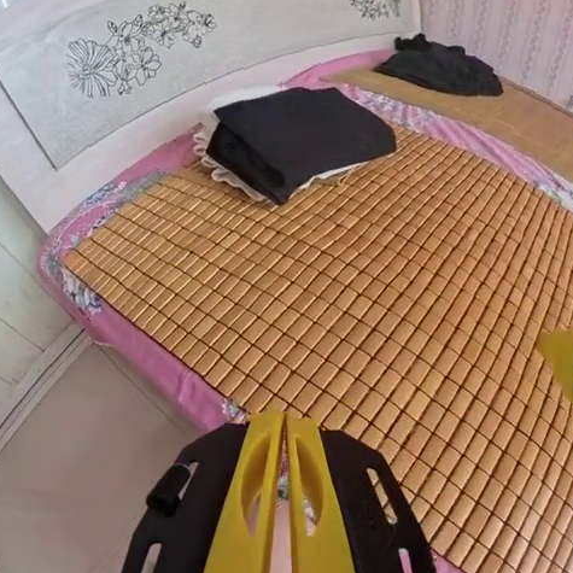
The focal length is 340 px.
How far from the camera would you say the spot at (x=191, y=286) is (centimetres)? It's roughly 59.2 centimetres from the lens.
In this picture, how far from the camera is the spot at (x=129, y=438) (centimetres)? That's 103.1 centimetres.
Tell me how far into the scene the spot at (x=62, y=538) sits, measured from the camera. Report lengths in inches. Estimated at 31.6 inches.
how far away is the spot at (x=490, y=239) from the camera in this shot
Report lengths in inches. I'd say 25.0 inches.
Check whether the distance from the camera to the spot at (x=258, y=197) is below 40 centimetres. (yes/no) no
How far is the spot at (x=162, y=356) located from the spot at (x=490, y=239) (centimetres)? About 65.4 centimetres, straight-line.
